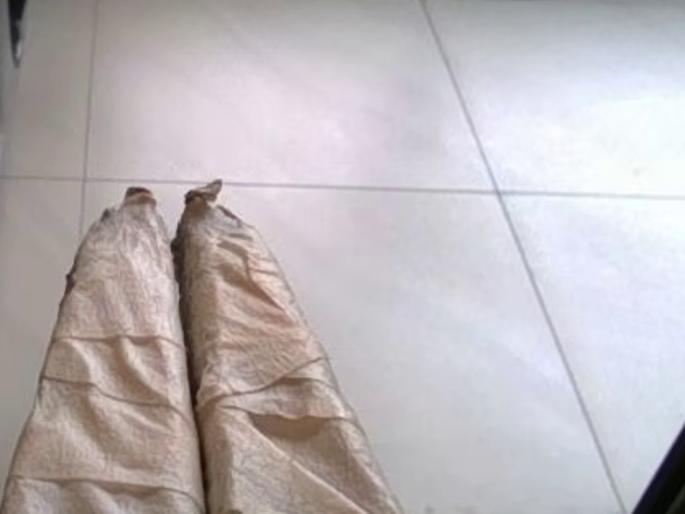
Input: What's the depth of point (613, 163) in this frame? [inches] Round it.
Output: approximately 77 in
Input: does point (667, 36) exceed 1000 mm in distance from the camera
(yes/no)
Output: yes
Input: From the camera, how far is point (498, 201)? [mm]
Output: approximately 1833 mm
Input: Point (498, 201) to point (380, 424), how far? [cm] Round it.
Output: approximately 53 cm
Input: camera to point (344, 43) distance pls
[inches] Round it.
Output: approximately 84 in
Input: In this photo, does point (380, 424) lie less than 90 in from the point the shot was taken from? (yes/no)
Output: yes
